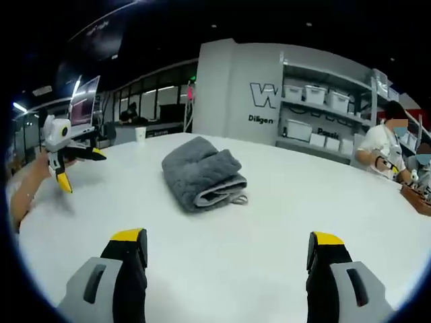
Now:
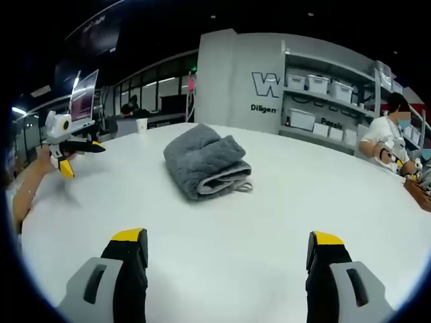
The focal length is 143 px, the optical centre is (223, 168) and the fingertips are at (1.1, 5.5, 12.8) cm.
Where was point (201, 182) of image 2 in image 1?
[198, 194]
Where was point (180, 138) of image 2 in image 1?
[178, 150]
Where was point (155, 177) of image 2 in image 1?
[152, 187]
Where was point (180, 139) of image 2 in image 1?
[178, 151]
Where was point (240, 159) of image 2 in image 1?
[236, 172]
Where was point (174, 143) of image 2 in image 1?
[172, 155]
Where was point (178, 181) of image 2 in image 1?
[175, 192]
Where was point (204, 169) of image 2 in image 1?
[201, 182]
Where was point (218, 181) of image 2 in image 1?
[214, 194]
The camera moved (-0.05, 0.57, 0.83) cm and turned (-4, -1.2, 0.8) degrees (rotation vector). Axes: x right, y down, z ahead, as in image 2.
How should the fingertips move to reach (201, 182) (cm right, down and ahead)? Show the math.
Same point in image 1: (198, 194)
Lens distortion: small
Without the rotation = (198, 194) rotated by (4, 1.2, -0.8) degrees = (202, 184)
Parallax in y = 184 − 182 = 2 px, too small to triangulate
Estimated depth ≈ 22.0 cm
Right of the camera = (x − centre x) × depth / focal length = (201 − 223) × 22.0 / 143 = -3.4 cm
Down from the camera = (y − centre y) × depth / focal length = (182 − 168) × 22.0 / 143 = 2.2 cm
From the fingertips = (right, down, depth) − fingertips = (-3.4, 2.2, 22.0) − (1.1, 5.5, 12.8) = (-4.5, -3.3, 9.2) cm
Would closing now pinch that exact spot? no
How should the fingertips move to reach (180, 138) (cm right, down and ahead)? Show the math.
Same point in image 1: (178, 150)
Lens distortion: small
Without the rotation = (178, 150) rotated by (4, 1.2, -0.8) degrees = (180, 141)
Parallax in y = 141 − 138 = 3 px, too small to triangulate
Estimated depth ≈ 31.8 cm
Right of the camera ≈ -9.8 cm
Down from the camera ≈ -6.8 cm
From the fingertips = (right, down, depth) − fingertips = (-9.8, -6.8, 31.8) − (1.1, 5.5, 12.8) = (-10.9, -12.3, 19.0) cm
Would closing now pinch that exact spot? no
